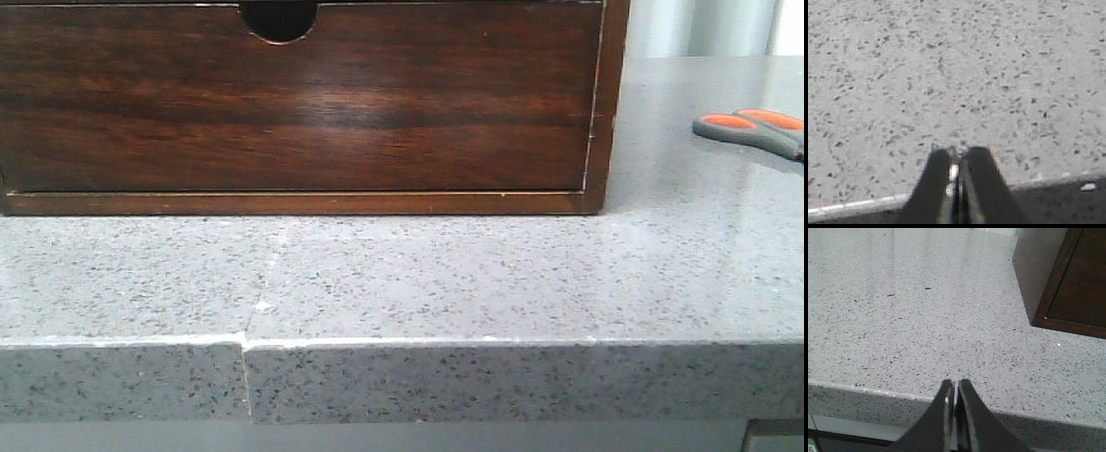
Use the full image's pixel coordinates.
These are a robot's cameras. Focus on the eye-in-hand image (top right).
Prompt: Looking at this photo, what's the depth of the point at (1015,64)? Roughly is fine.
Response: 21 centimetres

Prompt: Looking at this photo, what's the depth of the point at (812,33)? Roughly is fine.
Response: 24 centimetres

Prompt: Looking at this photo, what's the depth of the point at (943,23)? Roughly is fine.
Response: 23 centimetres

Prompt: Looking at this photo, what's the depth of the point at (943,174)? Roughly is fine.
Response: 10 centimetres

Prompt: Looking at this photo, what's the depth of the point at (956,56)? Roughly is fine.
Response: 21 centimetres

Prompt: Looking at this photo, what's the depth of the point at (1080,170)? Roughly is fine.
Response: 17 centimetres

